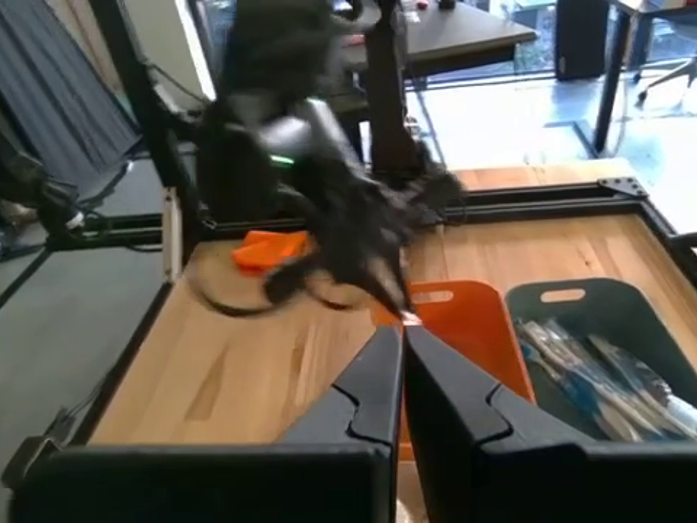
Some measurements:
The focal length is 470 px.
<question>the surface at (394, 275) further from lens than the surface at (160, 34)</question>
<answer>no</answer>
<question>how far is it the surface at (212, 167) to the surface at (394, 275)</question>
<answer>That's roughly 172 mm.</answer>
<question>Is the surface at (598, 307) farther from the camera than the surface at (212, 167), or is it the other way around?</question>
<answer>The surface at (598, 307), by depth.</answer>
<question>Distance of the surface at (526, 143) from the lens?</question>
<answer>Roughly 2768 mm from the viewpoint.</answer>
